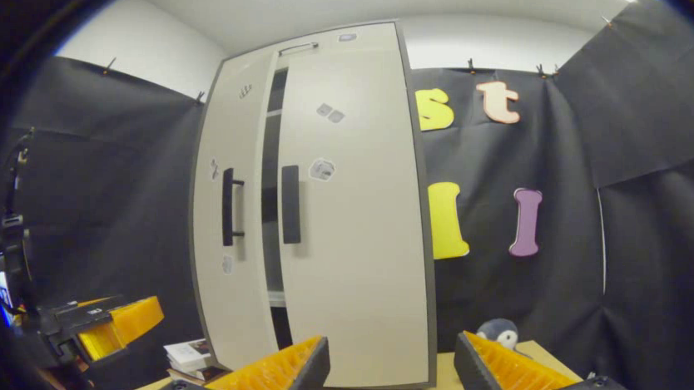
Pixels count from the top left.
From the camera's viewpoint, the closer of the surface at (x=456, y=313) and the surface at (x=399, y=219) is the surface at (x=399, y=219).
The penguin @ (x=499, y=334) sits 445 millimeters from the camera.
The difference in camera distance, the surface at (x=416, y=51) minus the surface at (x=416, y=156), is 704 millimeters.
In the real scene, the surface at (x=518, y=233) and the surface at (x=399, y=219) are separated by 656 millimeters, point to point.
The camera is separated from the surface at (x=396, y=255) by 421 millimeters.
